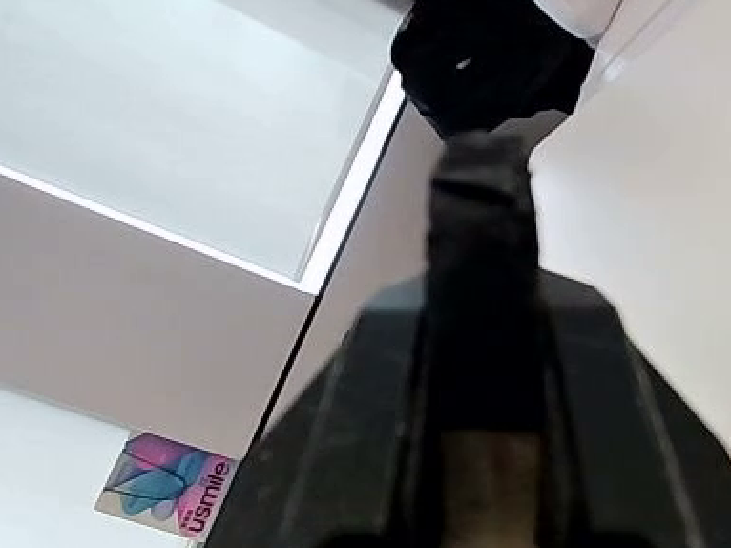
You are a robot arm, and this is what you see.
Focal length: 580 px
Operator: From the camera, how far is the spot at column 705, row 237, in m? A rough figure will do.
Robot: Somewhere near 0.32 meters.
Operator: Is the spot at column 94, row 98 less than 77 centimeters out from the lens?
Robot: no
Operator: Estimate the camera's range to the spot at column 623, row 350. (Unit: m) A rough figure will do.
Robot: Roughly 0.07 meters from the viewpoint.
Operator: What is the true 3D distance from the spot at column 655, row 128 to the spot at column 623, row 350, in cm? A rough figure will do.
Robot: Looks like 45 centimeters.
